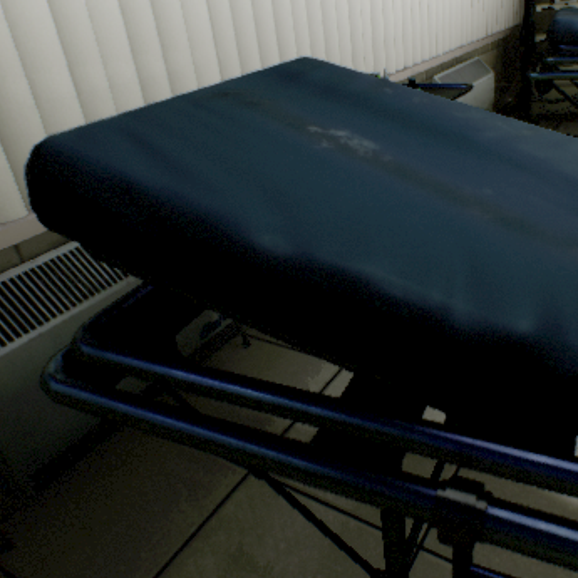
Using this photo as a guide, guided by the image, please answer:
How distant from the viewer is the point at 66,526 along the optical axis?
4.79 ft

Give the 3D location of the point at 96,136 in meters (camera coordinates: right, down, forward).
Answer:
(-0.24, -0.20, 0.72)

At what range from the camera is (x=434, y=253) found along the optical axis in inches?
23.0

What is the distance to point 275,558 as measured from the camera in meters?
1.27

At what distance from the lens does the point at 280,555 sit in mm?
1276

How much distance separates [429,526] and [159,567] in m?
0.64

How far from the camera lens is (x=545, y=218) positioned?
27.0 inches

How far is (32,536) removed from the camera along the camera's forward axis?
1.45 metres

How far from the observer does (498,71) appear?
13.5 ft

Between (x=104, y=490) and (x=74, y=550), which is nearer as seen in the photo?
(x=74, y=550)

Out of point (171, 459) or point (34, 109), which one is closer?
point (34, 109)

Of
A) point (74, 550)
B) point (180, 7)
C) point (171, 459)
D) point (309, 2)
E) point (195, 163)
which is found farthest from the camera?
point (309, 2)

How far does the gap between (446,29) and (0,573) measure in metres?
3.05

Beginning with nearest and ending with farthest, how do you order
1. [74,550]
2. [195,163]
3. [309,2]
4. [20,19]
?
[195,163] → [20,19] → [74,550] → [309,2]

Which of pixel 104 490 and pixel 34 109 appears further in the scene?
pixel 104 490

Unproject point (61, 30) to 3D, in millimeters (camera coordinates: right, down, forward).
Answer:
(-513, -596, 1278)

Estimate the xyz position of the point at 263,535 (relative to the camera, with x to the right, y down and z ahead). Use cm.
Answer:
(-5, 59, 133)

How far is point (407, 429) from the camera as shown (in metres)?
0.57

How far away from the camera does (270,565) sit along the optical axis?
126 centimetres

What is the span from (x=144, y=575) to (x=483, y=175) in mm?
1155

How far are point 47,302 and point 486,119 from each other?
1059 millimetres

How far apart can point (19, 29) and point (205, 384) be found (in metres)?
0.97

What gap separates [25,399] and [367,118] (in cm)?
98
